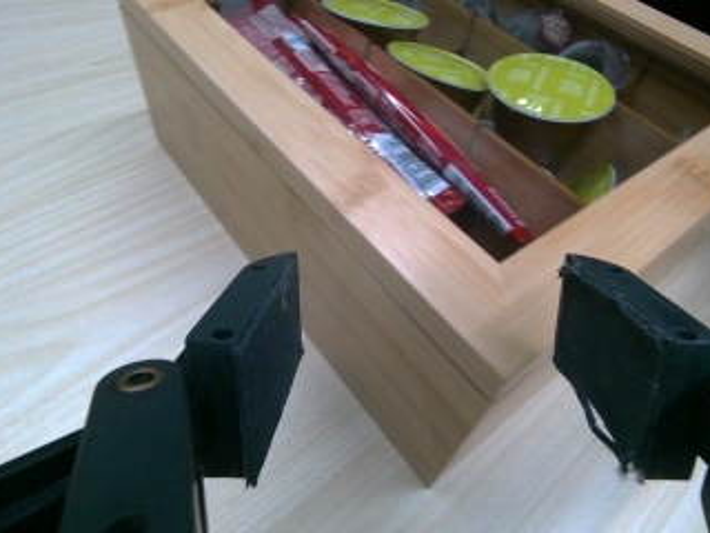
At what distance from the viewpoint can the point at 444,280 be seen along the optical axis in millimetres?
123

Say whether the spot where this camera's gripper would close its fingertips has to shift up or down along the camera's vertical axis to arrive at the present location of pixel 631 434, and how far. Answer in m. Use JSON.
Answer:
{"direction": "down", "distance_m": 0.020}

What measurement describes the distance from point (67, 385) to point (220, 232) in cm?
9.0

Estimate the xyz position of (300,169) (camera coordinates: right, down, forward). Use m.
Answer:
(-0.016, -0.029, 0.144)

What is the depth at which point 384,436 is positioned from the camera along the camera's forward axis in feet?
0.594

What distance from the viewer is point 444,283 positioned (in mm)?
123

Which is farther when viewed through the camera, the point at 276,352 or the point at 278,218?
the point at 278,218

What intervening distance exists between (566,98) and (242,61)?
127mm

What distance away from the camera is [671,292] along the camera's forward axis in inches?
9.25

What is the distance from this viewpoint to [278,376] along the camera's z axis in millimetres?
89

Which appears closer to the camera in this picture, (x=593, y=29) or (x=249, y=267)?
(x=249, y=267)

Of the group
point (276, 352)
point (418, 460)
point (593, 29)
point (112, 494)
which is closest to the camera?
point (112, 494)

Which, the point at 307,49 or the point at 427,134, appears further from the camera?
the point at 307,49

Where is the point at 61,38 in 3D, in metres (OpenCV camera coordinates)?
(-0.197, -0.153, 0.337)

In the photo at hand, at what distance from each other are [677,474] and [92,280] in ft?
0.723

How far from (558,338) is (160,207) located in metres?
0.206

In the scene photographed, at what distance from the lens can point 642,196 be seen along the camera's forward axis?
0.148 meters

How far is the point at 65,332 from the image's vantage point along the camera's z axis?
20.1 cm

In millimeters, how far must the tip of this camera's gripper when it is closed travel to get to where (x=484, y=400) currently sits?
29

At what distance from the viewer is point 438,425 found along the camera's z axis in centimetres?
14.0

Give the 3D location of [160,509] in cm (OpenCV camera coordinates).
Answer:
(-1.9, 2.4, 4.9)

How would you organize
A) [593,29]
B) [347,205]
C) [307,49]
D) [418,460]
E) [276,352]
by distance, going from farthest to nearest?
1. [593,29]
2. [307,49]
3. [418,460]
4. [347,205]
5. [276,352]

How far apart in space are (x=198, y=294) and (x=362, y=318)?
0.312 feet

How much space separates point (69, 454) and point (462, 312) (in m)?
0.084

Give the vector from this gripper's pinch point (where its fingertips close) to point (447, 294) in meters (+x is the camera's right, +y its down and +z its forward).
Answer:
(0.005, -0.001, 0.008)

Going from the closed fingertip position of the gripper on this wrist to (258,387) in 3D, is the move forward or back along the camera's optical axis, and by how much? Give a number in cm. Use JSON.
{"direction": "back", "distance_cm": 3.4}

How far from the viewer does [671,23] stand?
0.241m
